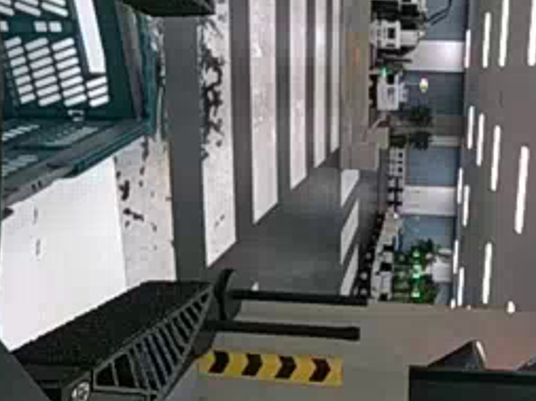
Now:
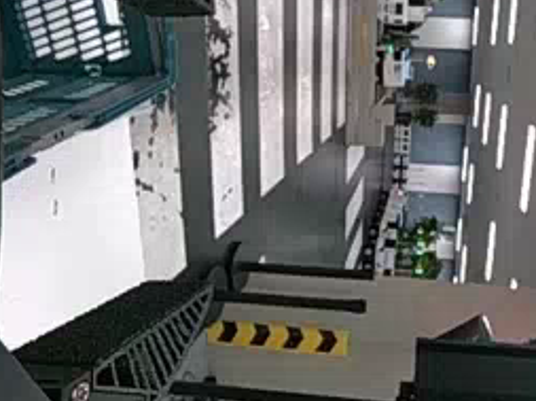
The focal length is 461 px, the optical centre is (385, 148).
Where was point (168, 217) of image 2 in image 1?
[159, 246]
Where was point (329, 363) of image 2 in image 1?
[322, 392]
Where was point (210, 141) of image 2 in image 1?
[202, 168]
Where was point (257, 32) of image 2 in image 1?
[249, 59]
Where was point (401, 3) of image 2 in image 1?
[393, 27]
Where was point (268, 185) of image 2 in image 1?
[260, 211]
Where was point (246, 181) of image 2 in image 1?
[239, 207]
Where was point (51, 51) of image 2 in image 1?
[35, 98]
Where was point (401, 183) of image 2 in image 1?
[396, 206]
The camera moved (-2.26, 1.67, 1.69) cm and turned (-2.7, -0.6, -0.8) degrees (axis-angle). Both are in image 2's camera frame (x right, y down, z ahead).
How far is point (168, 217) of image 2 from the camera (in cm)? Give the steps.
In image 1: (159, 246)
Lens distortion: small
With the camera's turn undone = (159, 246) rotated by (2.7, 0.6, 0.8) degrees = (166, 220)
Shift in y = 220 - 217 = 3 px, too small to triangulate
Estimated depth ≈ 211.1 cm
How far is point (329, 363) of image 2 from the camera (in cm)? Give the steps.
In image 1: (322, 392)
Lens distortion: small
With the camera's turn undone = (322, 392) rotated by (2.7, 0.6, 0.8) degrees = (325, 364)
Shift in x = 325 - 329 = -4 px, too small to triangulate
Estimated depth ≈ 252.7 cm
